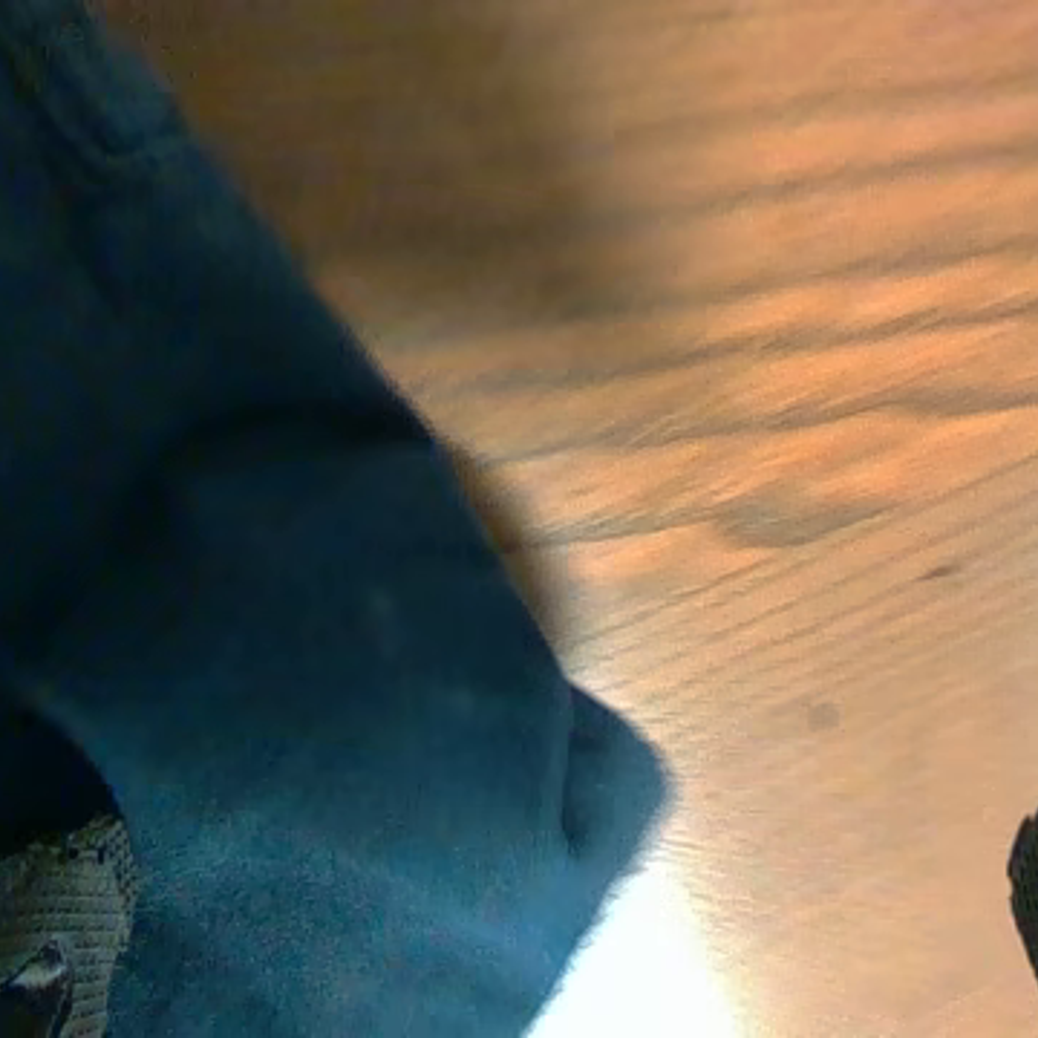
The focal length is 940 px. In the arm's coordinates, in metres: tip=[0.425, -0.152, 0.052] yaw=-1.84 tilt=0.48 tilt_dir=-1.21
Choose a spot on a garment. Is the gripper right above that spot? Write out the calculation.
Garment: pixel (70, 563)
Going straight down, the gripper lands at: (437, 684)
Offset right in the picture ≈ -0.049 m
Offset up in the picture ≈ 0.022 m
Picture right, in the arm's axes = (cos(yaw), sin(yaw)) = (cos(-1.84), sin(-1.84)) = (-0.266, -0.964)
Picture up, in the arm's axes = (-sin(yaw), cos(yaw)) = (0.964, -0.266)
Move = offset right × picture right + offset up × picture up = -0.049 × (-0.266, -0.964) + 0.022 × (0.964, -0.266) = (0.034, 0.041) m
New position = tip + move = (0.425, -0.152) + (0.034, 0.041) = (0.459, -0.111) m
Distance to move = √(0.034² + 0.041²) = 0.053 m
Lined up (within 0.02 m)? 0.053 ≥ 0.02, so no
